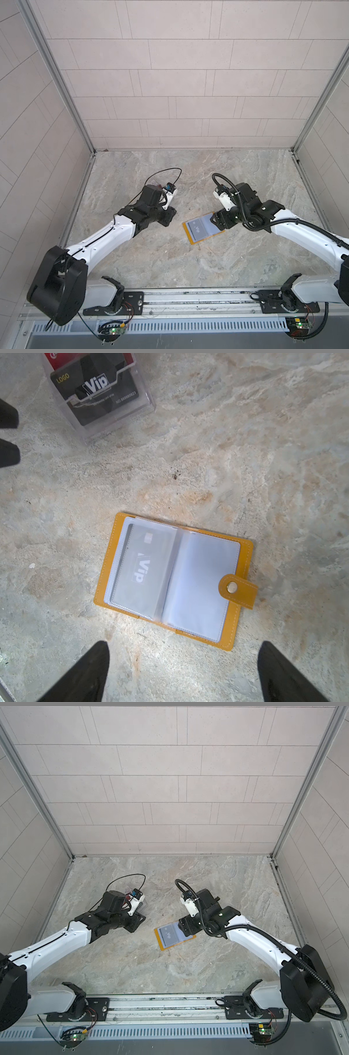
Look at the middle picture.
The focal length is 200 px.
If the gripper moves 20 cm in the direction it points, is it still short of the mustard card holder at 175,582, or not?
no
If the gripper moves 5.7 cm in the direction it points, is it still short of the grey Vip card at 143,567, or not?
yes
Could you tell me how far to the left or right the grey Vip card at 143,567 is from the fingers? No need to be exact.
4 cm left, approximately.
